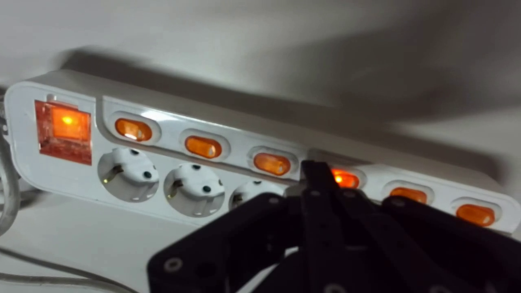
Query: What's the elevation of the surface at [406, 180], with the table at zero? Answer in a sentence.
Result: Measured up from the table, the surface at [406, 180] is at 34 mm.
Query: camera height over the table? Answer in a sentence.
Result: The camera is 192 mm above the table.
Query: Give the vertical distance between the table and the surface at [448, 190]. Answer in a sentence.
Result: Relative to the table, the height of the surface at [448, 190] is 35 mm.
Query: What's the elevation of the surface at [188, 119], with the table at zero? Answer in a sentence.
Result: Relative to the table, the height of the surface at [188, 119] is 35 mm.
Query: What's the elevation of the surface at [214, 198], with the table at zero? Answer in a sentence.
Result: The surface at [214, 198] is 24 mm above the table.
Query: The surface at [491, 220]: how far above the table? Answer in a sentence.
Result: Measured up from the table, the surface at [491, 220] is at 37 mm.
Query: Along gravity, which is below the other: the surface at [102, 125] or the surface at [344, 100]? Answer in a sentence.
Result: Of the surface at [102, 125] and the surface at [344, 100], the surface at [344, 100] is lower.
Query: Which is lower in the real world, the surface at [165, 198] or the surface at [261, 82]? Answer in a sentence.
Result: The one that's lower is the surface at [261, 82].
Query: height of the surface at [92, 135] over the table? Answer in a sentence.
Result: The surface at [92, 135] is 39 mm above the table.
